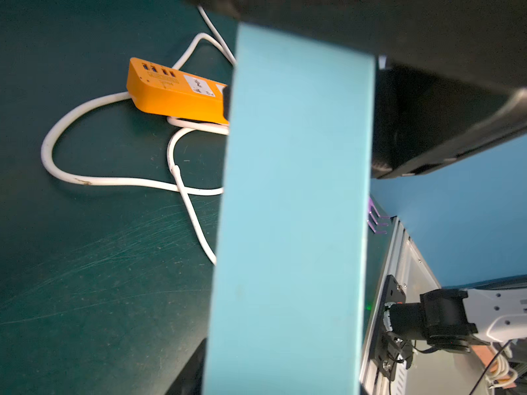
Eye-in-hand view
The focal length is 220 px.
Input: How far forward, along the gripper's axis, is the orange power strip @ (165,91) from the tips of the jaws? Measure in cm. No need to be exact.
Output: ~20cm
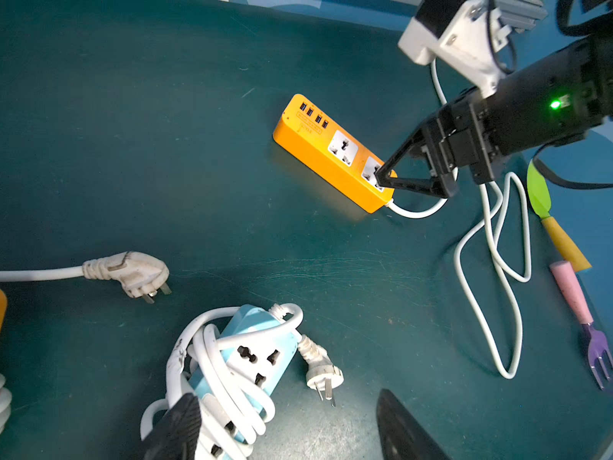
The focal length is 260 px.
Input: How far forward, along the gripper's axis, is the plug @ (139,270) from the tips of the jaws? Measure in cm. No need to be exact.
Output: ~10cm
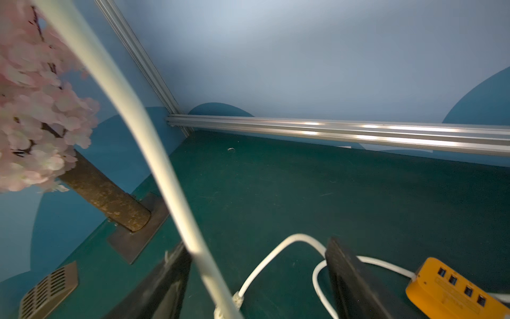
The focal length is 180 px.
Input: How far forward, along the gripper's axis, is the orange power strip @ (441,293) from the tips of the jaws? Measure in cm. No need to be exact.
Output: ~5cm
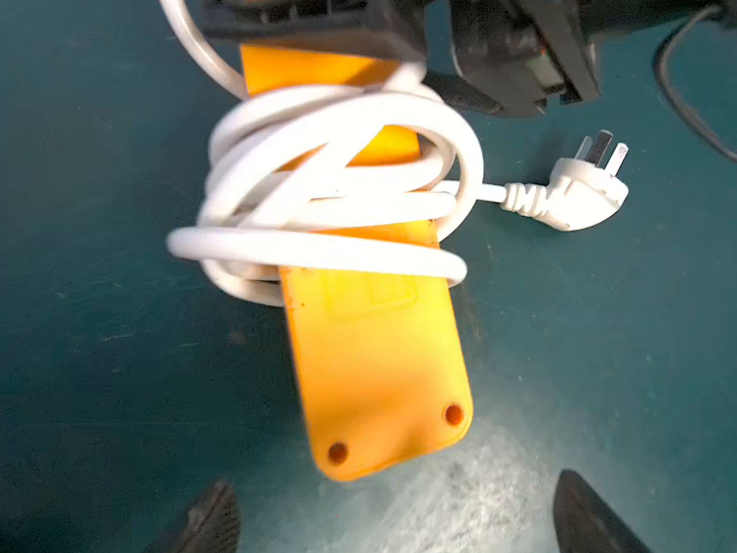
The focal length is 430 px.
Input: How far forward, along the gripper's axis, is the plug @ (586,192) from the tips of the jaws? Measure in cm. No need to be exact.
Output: ~12cm
